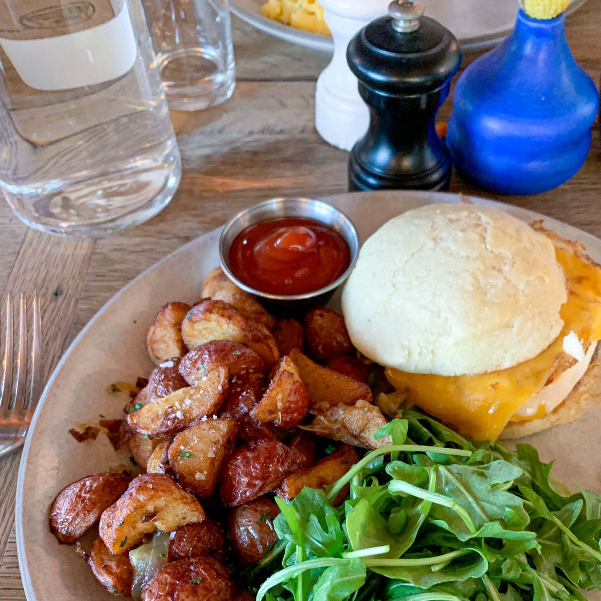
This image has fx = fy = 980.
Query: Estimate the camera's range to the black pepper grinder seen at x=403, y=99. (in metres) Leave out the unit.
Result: 0.47
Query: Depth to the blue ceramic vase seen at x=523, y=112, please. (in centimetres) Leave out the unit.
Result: 50
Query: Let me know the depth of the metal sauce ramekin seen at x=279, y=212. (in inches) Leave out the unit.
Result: 19
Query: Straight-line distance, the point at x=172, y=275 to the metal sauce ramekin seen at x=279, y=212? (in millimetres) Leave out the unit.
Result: 61
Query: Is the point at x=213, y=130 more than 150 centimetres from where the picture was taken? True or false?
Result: False
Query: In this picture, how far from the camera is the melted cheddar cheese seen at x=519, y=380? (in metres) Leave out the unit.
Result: 0.42
